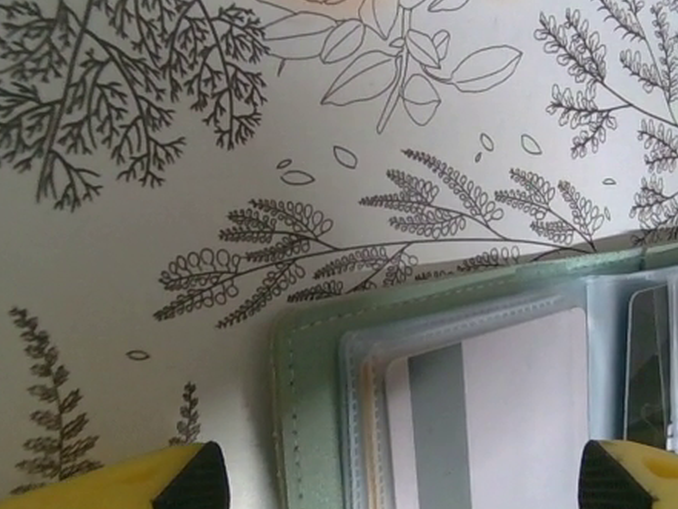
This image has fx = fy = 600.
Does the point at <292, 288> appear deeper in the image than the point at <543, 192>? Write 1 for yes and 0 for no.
0
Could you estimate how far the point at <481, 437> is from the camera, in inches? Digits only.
4.7
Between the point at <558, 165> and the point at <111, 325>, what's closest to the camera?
point at <111, 325>
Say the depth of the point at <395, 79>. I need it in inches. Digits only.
4.5
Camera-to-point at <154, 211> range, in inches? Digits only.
3.8
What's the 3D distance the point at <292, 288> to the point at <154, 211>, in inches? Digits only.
1.1
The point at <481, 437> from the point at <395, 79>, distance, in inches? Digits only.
2.9
